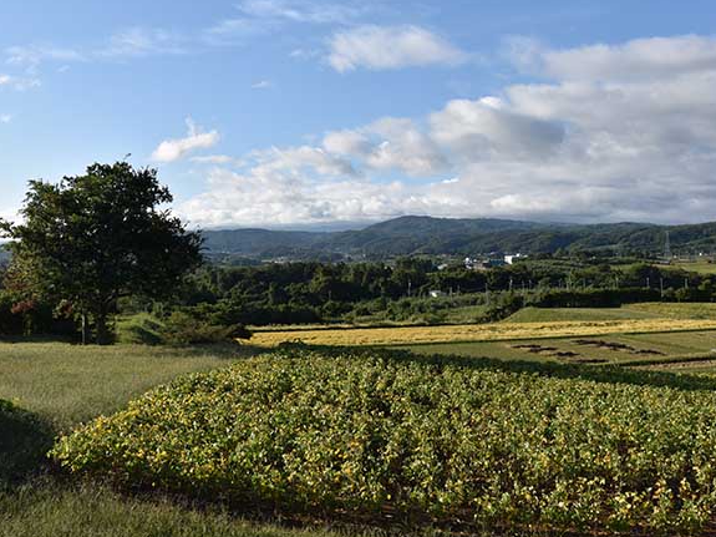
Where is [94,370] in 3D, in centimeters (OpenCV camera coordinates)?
(-805, 312, 1758)

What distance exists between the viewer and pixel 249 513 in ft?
25.9

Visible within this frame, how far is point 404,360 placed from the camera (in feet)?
59.1

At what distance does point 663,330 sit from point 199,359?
46860 mm

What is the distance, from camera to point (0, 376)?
53.5ft

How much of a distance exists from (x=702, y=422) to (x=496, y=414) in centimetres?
381

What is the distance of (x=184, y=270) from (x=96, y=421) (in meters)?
18.4

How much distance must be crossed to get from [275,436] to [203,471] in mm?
1543

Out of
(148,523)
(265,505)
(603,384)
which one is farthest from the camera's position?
(603,384)

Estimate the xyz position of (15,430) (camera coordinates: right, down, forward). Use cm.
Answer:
(-626, 297, 1055)

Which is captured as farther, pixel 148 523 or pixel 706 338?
pixel 706 338

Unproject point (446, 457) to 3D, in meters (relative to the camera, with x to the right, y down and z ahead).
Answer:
(1.38, 2.97, 8.98)

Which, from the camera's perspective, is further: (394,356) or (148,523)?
(394,356)

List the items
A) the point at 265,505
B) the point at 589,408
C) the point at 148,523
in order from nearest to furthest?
the point at 148,523 < the point at 265,505 < the point at 589,408

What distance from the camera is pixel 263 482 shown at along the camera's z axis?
24.6ft

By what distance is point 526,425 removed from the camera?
9947 mm

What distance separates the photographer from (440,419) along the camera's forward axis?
34.2ft

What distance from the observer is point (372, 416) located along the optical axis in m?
10.9

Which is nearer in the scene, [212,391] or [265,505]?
[265,505]

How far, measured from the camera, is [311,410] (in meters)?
11.0

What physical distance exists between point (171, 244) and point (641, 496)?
23.6 meters

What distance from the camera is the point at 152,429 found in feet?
31.1

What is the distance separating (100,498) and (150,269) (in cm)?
1972
